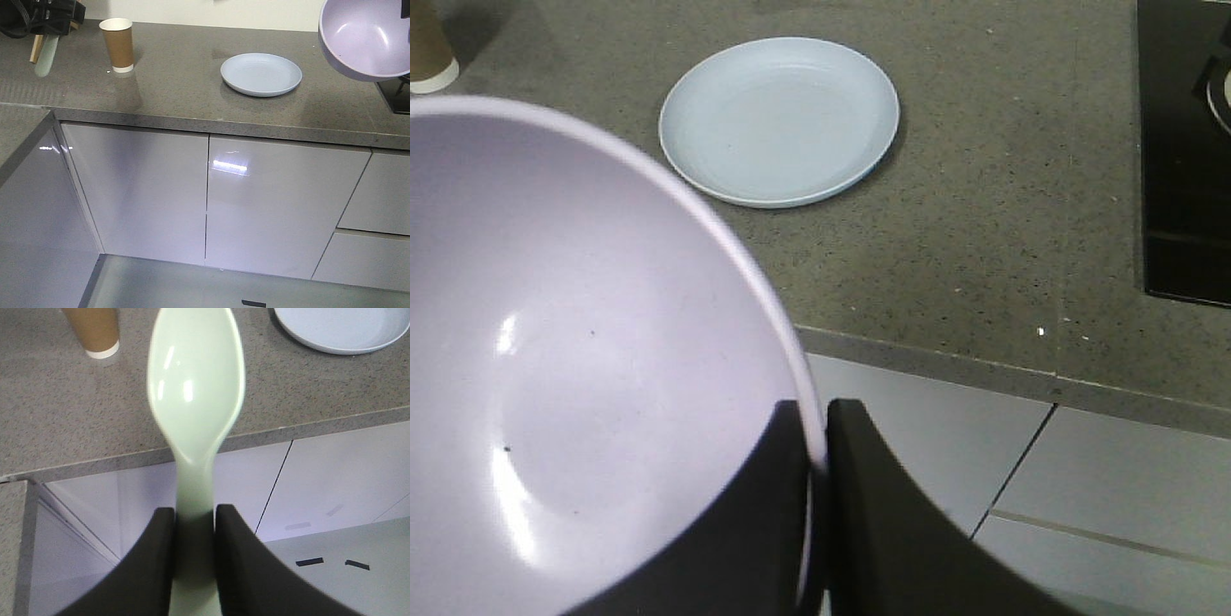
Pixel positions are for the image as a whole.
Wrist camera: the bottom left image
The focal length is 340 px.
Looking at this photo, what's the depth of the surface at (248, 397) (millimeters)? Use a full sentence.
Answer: Looking through the camera, the surface at (248, 397) is about 511 millimeters away.
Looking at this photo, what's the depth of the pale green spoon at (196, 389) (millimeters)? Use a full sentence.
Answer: Looking through the camera, the pale green spoon at (196, 389) is about 136 millimeters away.
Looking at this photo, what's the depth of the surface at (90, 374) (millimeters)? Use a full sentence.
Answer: Looking through the camera, the surface at (90, 374) is about 530 millimeters away.
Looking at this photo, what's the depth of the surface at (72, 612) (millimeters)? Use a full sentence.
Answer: Looking through the camera, the surface at (72, 612) is about 62 millimeters away.
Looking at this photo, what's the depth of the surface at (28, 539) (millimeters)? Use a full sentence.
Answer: Looking through the camera, the surface at (28, 539) is about 433 millimeters away.
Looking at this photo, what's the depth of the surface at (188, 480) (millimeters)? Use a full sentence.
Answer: Looking through the camera, the surface at (188, 480) is about 119 millimeters away.
